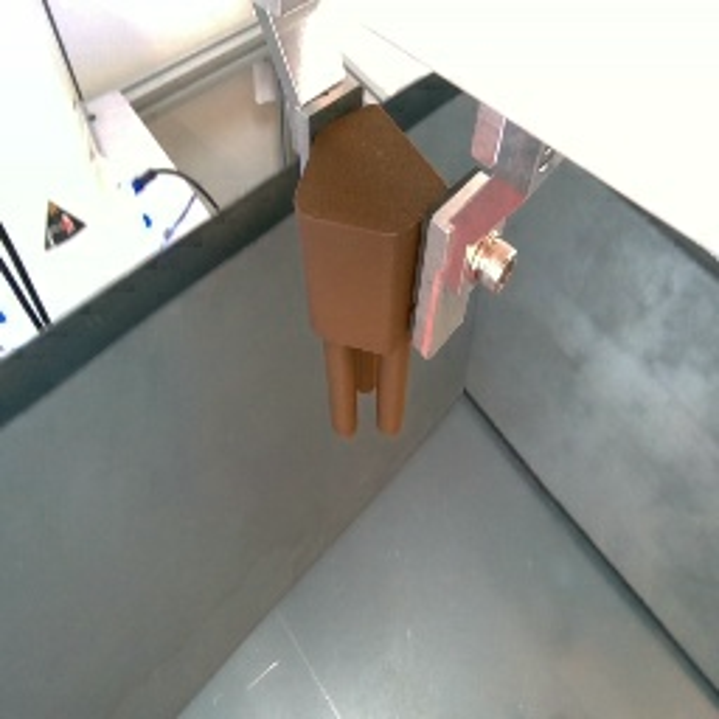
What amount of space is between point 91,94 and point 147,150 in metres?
0.201

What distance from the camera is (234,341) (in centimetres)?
32.7

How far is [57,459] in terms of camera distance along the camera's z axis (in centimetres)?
27.4

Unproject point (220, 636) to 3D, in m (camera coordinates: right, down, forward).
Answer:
(-0.105, 0.165, 0.350)

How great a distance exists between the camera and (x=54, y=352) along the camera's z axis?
1.018ft

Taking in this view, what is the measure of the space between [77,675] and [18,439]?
130 mm

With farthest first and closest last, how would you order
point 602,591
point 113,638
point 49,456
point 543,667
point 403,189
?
1. point 602,591
2. point 543,667
3. point 113,638
4. point 49,456
5. point 403,189

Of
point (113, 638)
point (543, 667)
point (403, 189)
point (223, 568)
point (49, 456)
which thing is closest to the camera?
point (403, 189)

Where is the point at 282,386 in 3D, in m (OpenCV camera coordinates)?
(-0.055, 0.014, 0.353)

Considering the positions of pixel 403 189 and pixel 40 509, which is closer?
pixel 403 189

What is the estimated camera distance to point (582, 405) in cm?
41.5

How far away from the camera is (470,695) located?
0.365 m

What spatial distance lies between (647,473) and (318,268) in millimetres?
395

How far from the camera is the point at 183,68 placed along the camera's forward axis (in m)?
0.688

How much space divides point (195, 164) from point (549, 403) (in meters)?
0.702

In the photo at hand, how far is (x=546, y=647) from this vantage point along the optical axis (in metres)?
0.384

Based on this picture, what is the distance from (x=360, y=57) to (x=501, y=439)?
0.512m

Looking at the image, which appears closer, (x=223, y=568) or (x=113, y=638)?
(x=113, y=638)

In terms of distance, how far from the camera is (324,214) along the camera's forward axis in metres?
0.119

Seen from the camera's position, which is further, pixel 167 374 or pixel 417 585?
pixel 417 585

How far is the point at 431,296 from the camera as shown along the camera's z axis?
115 millimetres

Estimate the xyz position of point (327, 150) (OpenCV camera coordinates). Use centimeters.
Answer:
(-0.7, -4.8, 13.3)

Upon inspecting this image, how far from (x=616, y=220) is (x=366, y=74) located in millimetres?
432
